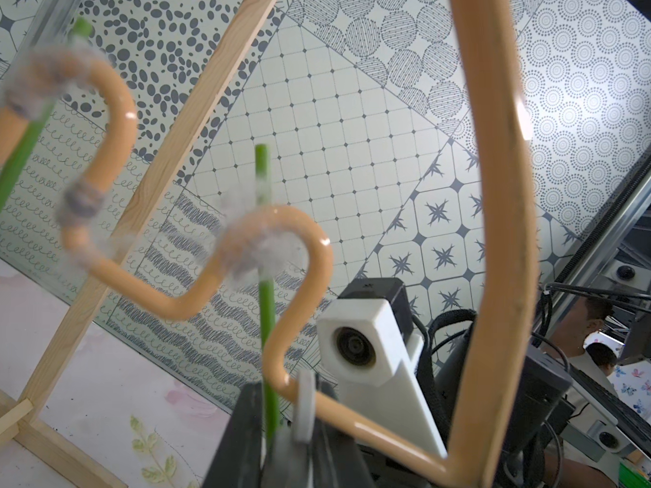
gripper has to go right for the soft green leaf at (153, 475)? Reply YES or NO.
NO.
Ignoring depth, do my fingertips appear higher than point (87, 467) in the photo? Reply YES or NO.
YES.
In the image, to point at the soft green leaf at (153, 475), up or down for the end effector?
It's down.
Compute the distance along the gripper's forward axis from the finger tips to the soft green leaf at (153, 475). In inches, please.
Estimated 6.6 inches.
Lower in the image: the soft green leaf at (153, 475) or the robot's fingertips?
In the image, the soft green leaf at (153, 475) appears lower than the robot's fingertips.
